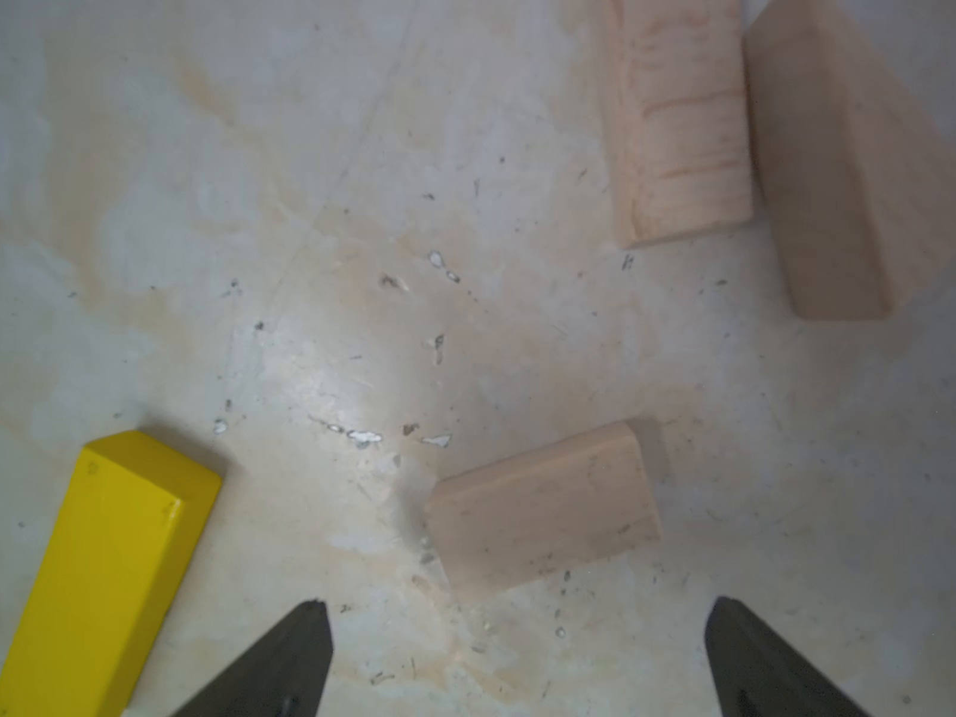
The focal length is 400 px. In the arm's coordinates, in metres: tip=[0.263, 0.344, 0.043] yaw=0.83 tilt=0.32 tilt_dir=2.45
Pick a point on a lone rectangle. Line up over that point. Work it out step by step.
Lone rectangle: pixel (543, 509)
Spot straight below the gripper: (526, 564)
Error right in the image ≈ 0.004 m
Error up in the image ≈ 0.015 m
Image right, in the arm's axes = (cos(yaw), sin(yaw)) = (cos(0.83), sin(0.83)) = (0.675, 0.738)
Image up, in the arm's axes = (-sin(yaw), cos(yaw)) = (-0.738, 0.675)
Move = error right × image right + error up × image up = 0.004 × (0.675, 0.738) + 0.015 × (-0.738, 0.675) = (-0.008, 0.013) m
Target = tip + move = (0.263, 0.344) + (-0.008, 0.013) = (0.255, 0.357) m
Length of the move = √((-0.008)² + 0.013²) = 0.015 m
Lined up to begin with (within 0.02 m)? 0.015 < 0.02, so yes
